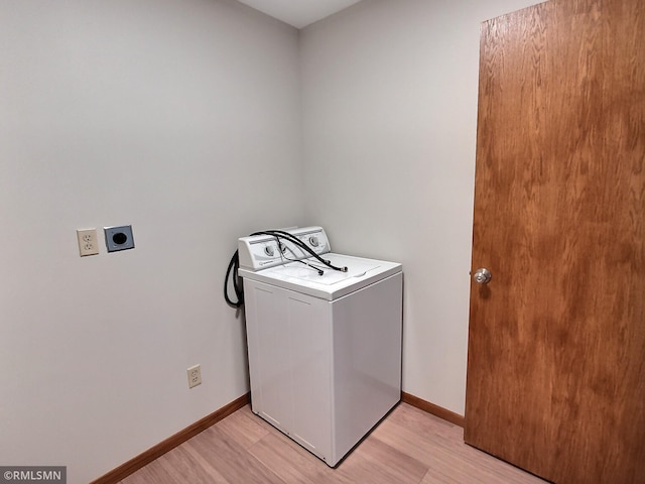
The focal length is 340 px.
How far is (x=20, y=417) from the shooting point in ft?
4.17

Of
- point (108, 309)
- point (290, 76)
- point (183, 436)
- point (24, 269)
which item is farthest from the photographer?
point (290, 76)

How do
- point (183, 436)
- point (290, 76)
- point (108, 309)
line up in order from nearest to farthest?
point (108, 309) < point (183, 436) < point (290, 76)

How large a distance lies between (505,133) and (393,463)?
1.56m

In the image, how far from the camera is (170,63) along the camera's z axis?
158 centimetres

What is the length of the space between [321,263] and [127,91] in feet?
4.06

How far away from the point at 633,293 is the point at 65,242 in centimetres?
212

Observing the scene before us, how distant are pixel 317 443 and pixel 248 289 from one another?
0.83 m

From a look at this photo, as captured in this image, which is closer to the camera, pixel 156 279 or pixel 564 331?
pixel 564 331

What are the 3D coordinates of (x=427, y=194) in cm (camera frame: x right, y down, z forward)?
(55, -25, 175)

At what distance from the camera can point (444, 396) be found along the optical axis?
1848 millimetres

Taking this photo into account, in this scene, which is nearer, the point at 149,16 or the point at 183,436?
the point at 149,16

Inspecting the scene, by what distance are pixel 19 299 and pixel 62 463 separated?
715mm

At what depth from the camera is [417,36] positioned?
1674mm

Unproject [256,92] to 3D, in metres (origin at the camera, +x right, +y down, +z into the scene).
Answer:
(-0.39, -0.87, 1.96)

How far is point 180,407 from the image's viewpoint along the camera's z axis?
5.74 feet

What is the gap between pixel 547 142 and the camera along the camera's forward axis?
1.27 metres

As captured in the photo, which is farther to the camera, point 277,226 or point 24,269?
point 277,226

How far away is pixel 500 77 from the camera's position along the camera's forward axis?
134 centimetres

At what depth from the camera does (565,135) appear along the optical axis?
1.24 metres

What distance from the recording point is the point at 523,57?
1.29 meters

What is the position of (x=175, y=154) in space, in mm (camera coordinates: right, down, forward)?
(-714, -424, 1635)

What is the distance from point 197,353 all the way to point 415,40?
197 centimetres
